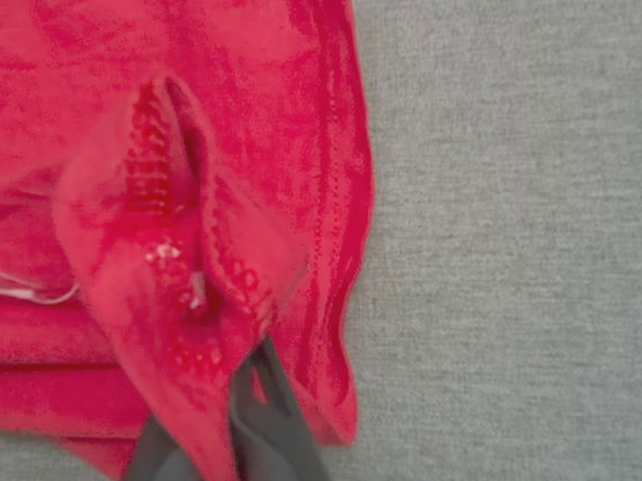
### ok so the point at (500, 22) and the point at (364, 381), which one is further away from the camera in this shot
the point at (500, 22)

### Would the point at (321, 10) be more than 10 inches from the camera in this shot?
no

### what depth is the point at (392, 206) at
6.6 inches

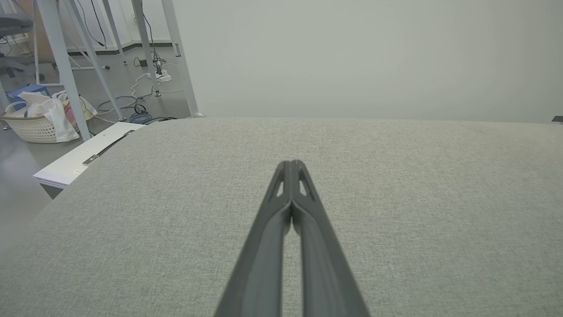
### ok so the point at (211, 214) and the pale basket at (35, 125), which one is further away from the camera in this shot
the pale basket at (35, 125)

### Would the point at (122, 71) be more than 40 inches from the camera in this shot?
yes

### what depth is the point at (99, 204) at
11.2 inches

